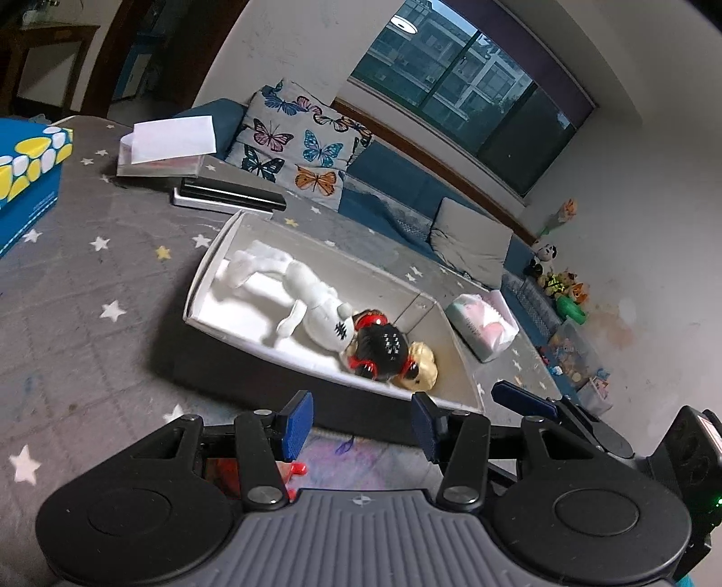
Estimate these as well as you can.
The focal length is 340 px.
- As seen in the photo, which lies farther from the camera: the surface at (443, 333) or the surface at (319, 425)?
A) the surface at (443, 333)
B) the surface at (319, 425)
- A
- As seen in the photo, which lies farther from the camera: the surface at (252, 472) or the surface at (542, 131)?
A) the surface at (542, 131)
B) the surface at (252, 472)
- A
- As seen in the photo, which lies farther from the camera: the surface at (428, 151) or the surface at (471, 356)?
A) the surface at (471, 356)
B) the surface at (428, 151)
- B
